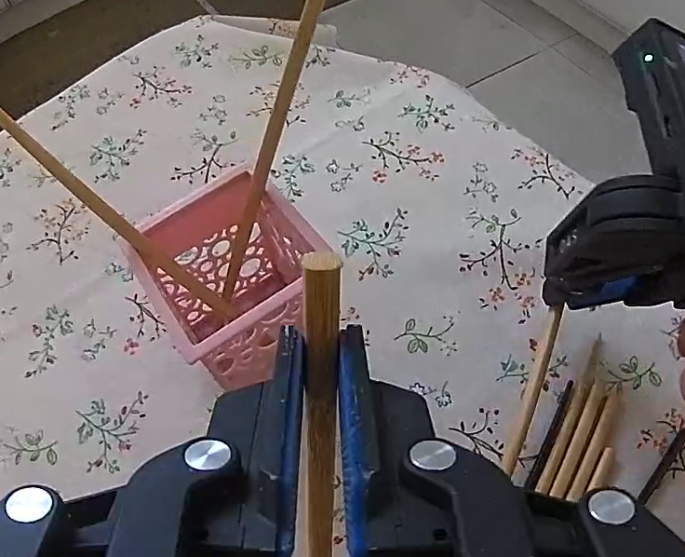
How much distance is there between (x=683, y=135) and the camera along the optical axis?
16.4 centimetres

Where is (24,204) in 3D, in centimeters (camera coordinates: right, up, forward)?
(-25.0, 5.2, 40.0)

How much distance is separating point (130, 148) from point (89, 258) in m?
0.100

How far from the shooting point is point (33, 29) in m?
0.998

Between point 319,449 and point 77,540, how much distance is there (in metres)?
0.069

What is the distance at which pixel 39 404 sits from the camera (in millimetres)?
321

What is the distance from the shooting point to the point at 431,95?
17.35 inches

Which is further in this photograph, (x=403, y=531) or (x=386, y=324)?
(x=386, y=324)

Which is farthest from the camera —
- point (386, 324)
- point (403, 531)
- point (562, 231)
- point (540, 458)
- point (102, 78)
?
point (102, 78)

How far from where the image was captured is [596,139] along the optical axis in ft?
2.477

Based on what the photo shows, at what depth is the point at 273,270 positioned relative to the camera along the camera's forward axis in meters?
0.328

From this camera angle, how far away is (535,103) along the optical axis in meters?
0.799

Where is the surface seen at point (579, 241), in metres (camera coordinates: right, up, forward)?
(0.086, 0.012, 0.197)

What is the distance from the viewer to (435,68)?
851 mm

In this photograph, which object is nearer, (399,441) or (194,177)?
(399,441)

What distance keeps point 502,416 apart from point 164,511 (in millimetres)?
267

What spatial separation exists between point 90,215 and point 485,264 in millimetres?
280

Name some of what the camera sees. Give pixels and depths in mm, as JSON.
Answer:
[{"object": "pink perforated basket", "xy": [233, 285], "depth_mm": 289}, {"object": "bamboo chopstick", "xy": [321, 434], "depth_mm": 125}, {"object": "black chopstick", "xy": [661, 467], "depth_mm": 277}]
